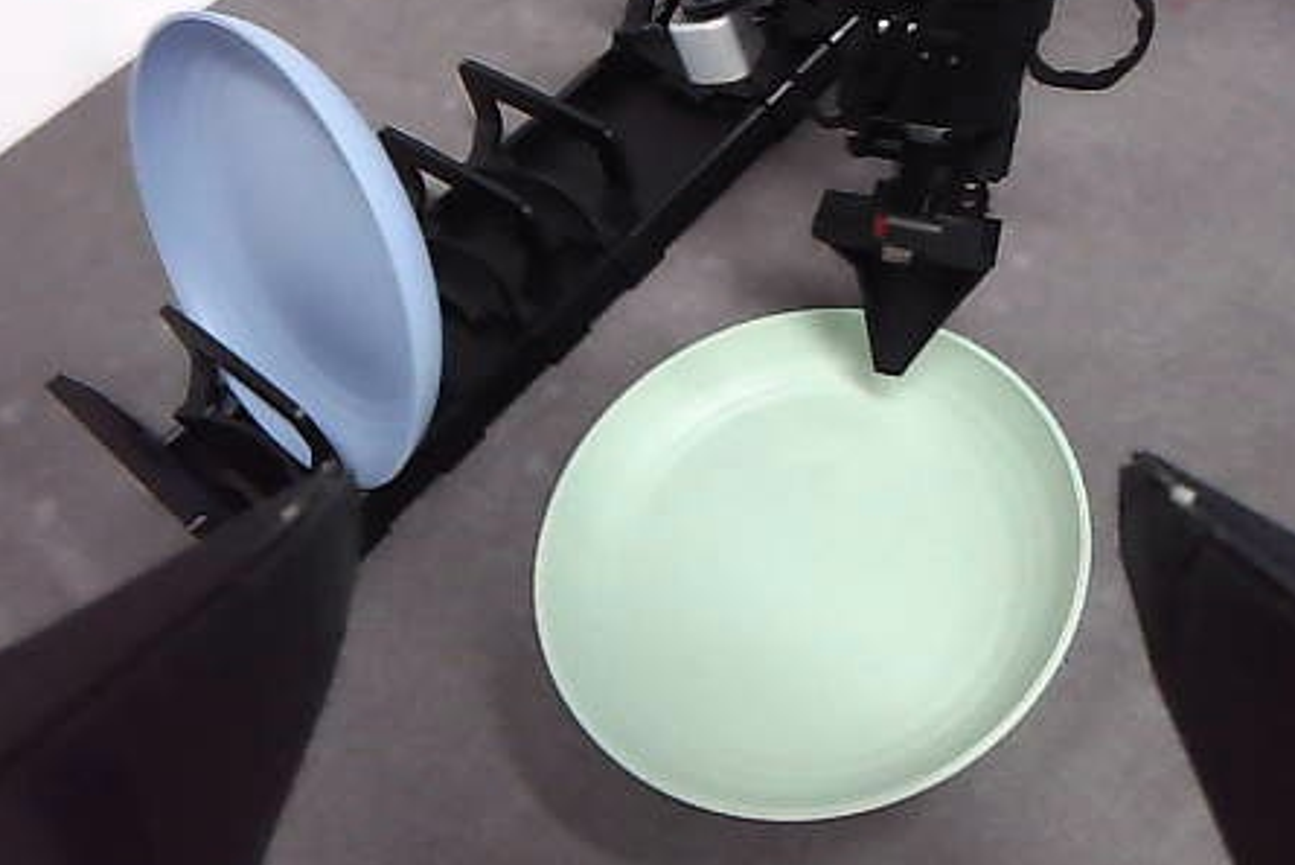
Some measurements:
(1) How wide is the plate near (813, 569) from the gripper's point of view, in centimeters? Answer in JSON.
Solution: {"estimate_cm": 20}
(2) Say the depth of the plate near (813, 569). (in centimeters) Answer in JSON.
Solution: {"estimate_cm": 49}
